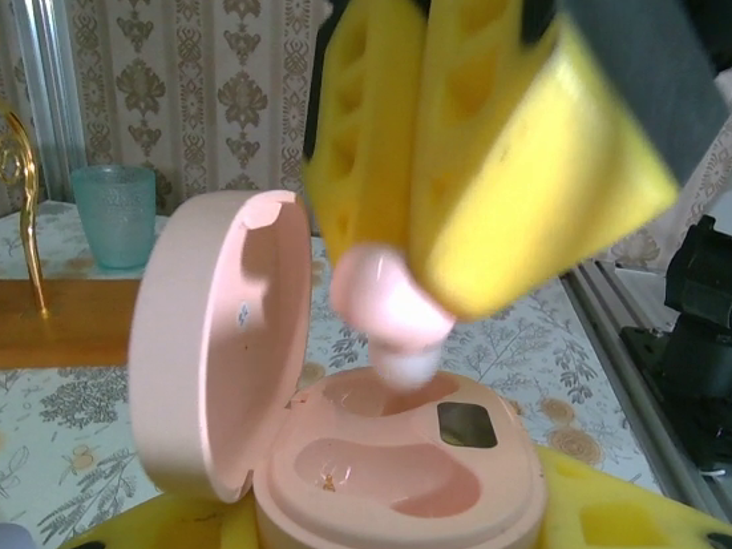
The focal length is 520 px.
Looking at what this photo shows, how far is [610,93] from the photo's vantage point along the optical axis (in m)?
0.065

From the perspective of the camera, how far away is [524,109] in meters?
0.063

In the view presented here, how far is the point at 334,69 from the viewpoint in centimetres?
10.6

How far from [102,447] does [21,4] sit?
2.011 feet

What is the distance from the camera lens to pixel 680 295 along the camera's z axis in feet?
1.289

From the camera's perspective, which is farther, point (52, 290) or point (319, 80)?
point (52, 290)

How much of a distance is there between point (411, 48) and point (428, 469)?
0.242 ft

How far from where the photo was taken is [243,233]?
7.2 centimetres

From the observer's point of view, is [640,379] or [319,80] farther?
[640,379]

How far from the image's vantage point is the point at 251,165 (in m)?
0.741

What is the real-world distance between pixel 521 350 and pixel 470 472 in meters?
0.443

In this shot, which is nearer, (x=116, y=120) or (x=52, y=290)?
(x=52, y=290)

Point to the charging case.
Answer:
[403,503]

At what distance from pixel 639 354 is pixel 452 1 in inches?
18.87

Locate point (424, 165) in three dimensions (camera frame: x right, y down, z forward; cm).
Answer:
(0.9, -1.6, 7.7)

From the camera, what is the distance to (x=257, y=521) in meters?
0.063

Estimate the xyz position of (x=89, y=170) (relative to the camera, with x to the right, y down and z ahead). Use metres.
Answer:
(-0.285, -0.107, 0.549)

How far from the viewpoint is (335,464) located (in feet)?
0.224
